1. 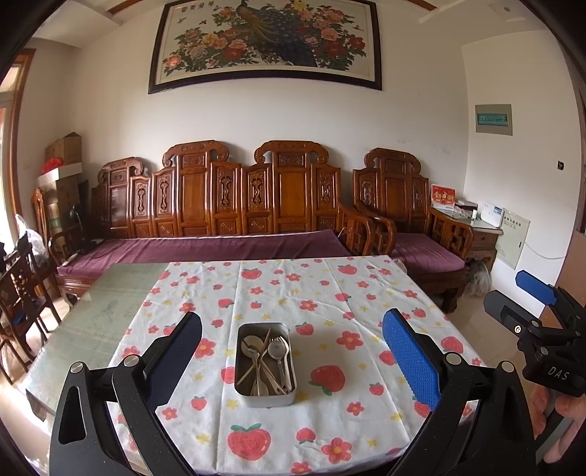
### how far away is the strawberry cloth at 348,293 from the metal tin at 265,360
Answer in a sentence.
The estimated distance from the strawberry cloth at 348,293 to the metal tin at 265,360 is 38.6 cm.

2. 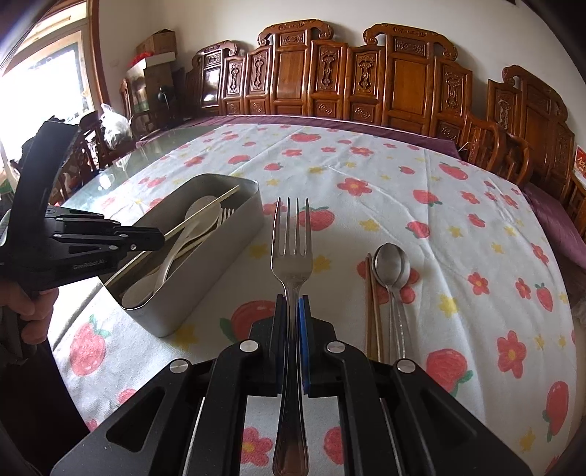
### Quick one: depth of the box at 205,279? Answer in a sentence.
The estimated depth of the box at 205,279 from the camera is 21.3 cm.

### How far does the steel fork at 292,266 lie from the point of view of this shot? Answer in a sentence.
The steel fork at 292,266 is at a depth of 14.6 cm.

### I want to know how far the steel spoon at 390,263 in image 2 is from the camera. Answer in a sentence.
Along the camera's viewing axis, the steel spoon at 390,263 in image 2 is 21.7 cm out.

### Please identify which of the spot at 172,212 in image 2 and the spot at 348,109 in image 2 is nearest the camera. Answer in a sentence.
Comparing the spot at 172,212 in image 2 and the spot at 348,109 in image 2, the smaller distance from the camera belongs to the spot at 172,212 in image 2.

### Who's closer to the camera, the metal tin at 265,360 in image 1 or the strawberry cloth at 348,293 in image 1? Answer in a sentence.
Of the metal tin at 265,360 in image 1 and the strawberry cloth at 348,293 in image 1, the shallower in depth is the metal tin.

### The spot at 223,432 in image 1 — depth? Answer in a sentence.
The range from the camera to the spot at 223,432 in image 1 is 30.8 cm.

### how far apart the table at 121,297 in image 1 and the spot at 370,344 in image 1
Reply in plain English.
Straight-line distance, the table at 121,297 in image 1 to the spot at 370,344 in image 1: 86.1 cm.

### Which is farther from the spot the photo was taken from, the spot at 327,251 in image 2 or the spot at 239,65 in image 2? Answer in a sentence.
Of the spot at 327,251 in image 2 and the spot at 239,65 in image 2, the camera is farther from the spot at 239,65 in image 2.

